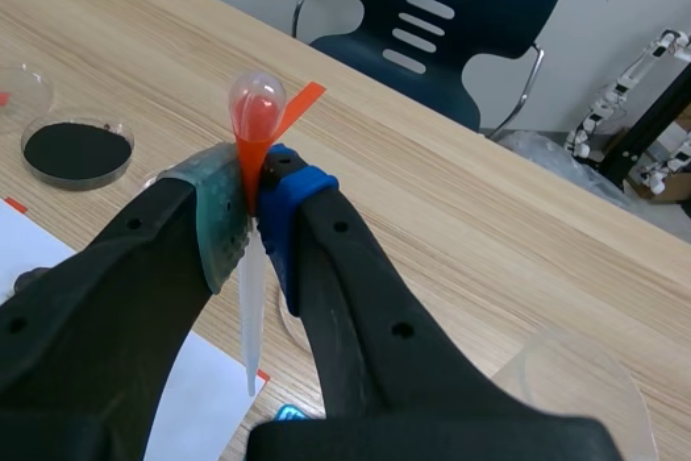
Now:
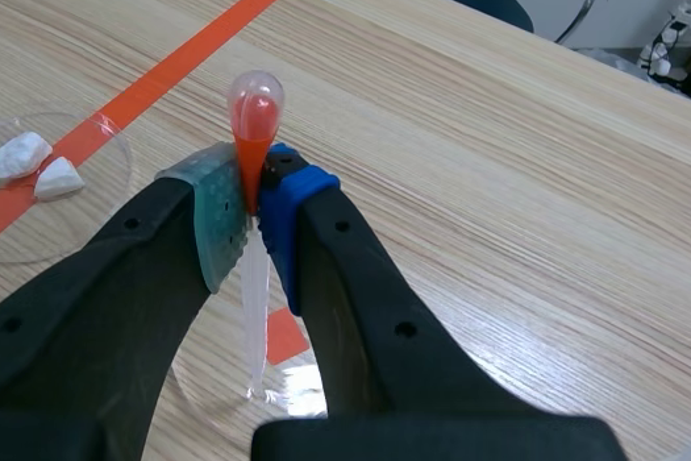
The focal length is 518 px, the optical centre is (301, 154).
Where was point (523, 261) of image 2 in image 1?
[470, 275]
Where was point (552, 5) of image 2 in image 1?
[495, 97]
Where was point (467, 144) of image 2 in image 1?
[438, 205]
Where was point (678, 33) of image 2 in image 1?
[596, 123]
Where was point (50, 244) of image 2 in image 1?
hidden
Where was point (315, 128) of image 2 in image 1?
[346, 190]
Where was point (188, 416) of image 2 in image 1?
[294, 345]
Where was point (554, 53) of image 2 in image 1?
[492, 148]
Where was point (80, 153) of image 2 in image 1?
hidden
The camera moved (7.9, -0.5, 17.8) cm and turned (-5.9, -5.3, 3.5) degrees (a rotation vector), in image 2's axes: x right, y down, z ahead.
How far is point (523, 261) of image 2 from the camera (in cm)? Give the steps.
Match in image 1: (470, 275)
Lens distortion: small
Without the rotation = (470, 275) rotated by (5.9, 5.3, -3.5) degrees = (527, 211)
Shift in y = 211 - 261 = -50 px
Pixels from centre = 211 - 154 = 57 px
Depth = (focal length * move down - pixels from centre * move ahead) / shift = (518 * (-0.5) - 57 * 17.8) / (-50) = (-259 - 1014.6) / (-50) = -1273.6 / (-50) = 25.5 cm
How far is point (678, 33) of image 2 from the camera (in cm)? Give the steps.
Match in image 1: (596, 123)
Lens distortion: too large to triangulate
Depth: about 138.4 cm
